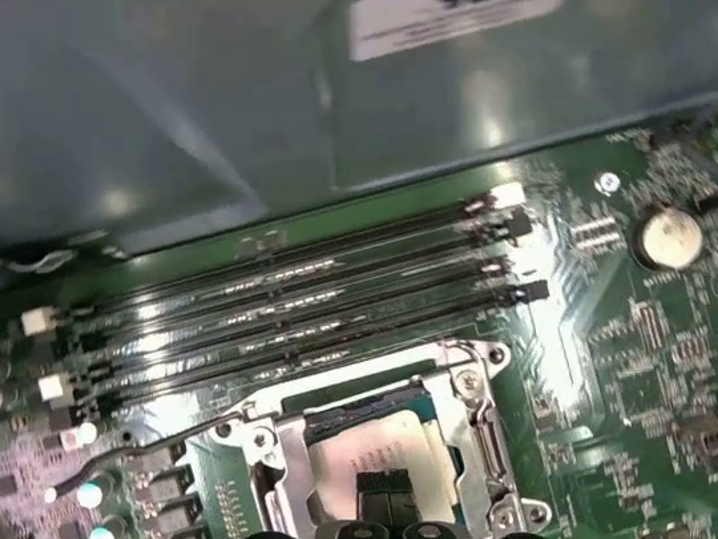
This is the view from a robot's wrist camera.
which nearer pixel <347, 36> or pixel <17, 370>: pixel <347, 36>
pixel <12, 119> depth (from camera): 7.1 cm
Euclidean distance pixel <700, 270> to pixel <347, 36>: 16.6 cm
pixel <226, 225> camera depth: 17.4 cm
